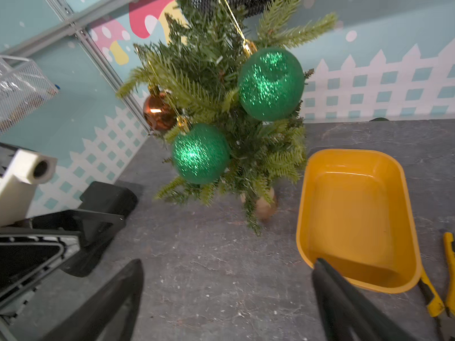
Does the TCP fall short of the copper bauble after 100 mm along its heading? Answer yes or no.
Yes.

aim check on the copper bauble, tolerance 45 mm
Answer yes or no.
No.

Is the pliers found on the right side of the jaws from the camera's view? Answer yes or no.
Yes.

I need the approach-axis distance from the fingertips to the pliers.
90 mm.

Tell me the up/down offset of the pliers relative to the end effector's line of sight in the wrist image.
Down 204 mm.

